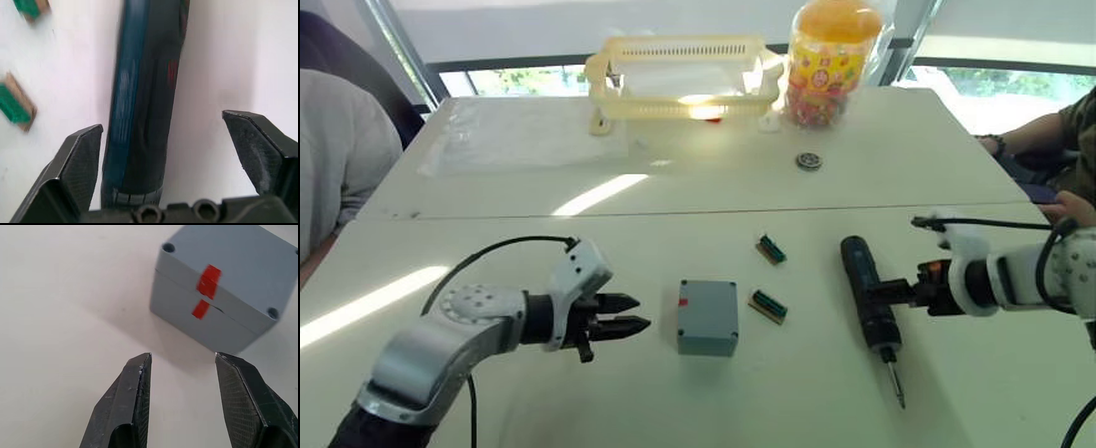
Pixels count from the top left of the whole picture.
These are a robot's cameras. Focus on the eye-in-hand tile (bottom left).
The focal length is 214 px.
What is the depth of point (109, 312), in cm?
17.4
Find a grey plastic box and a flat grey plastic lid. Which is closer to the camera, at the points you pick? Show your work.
Grey plastic box: at (206, 325), depth ≈ 15.4 cm
Flat grey plastic lid: at (230, 264), depth ≈ 13.2 cm
Depths: 13.2 < 15.4
Closer to the camera: flat grey plastic lid
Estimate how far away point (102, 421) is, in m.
0.061
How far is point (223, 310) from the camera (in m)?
0.136
